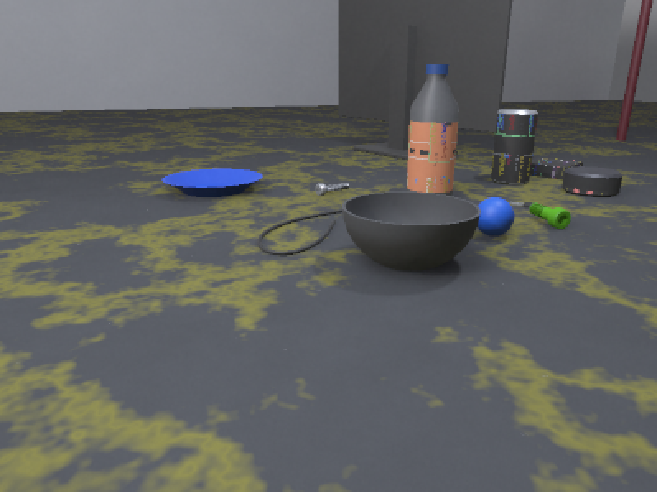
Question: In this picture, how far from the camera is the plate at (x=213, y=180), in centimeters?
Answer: 82.4 cm.

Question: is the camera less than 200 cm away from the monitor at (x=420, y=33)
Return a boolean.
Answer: True

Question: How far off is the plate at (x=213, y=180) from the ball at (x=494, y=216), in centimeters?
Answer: 48.1 cm.

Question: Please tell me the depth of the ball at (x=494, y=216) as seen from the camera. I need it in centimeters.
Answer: 52.7 cm.

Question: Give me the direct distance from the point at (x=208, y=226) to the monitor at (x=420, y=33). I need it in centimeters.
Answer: 74.7 cm.

